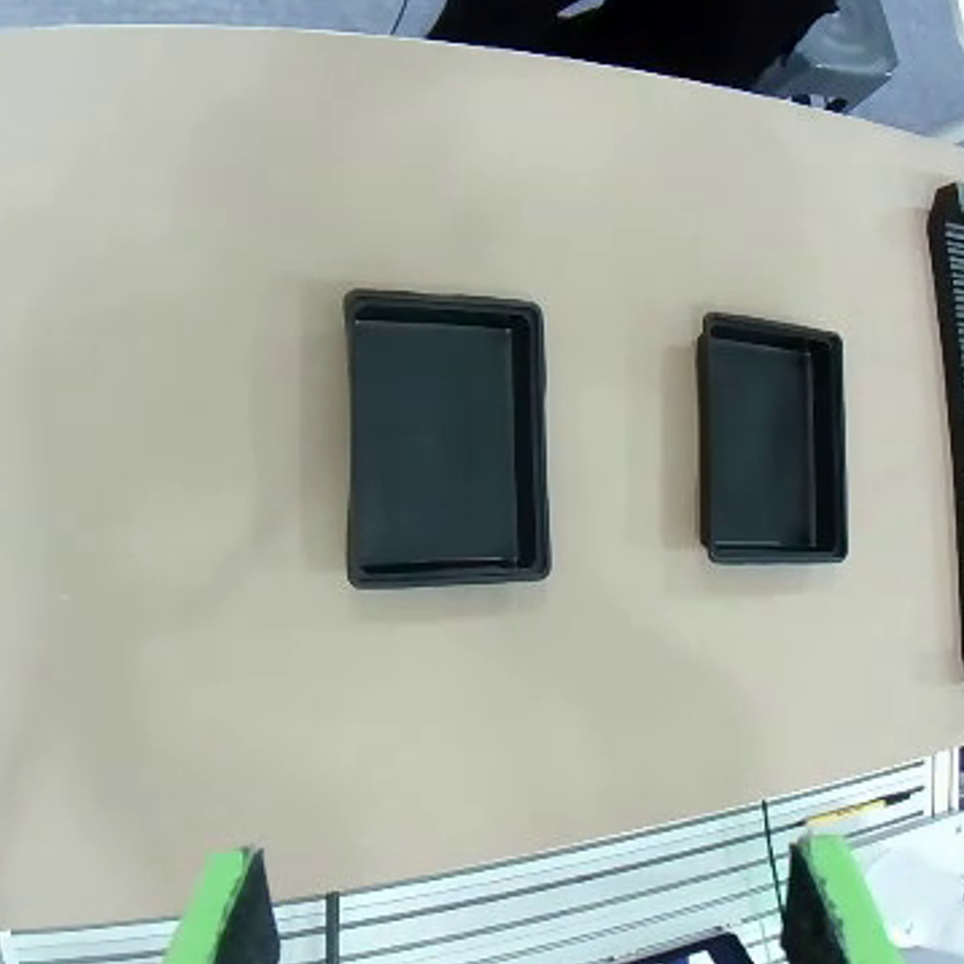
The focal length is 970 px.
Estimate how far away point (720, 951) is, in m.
0.90
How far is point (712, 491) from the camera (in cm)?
71.6
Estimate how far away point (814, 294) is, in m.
0.78
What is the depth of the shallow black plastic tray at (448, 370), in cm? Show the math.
Real size: about 12.9 cm
Edges: (352, 439), (543, 437)
Size in the image = sqrt((543 - 352)^2 + (439 - 437)^2) = 191 px
Distance = focal length * real size / size in the image = 970 * 12.9 / 191 = 65.5 cm
